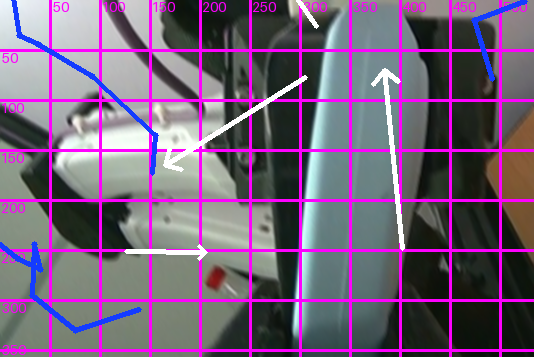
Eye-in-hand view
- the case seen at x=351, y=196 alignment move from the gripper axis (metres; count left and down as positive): +0.00, -0.03
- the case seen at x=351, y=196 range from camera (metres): 0.07
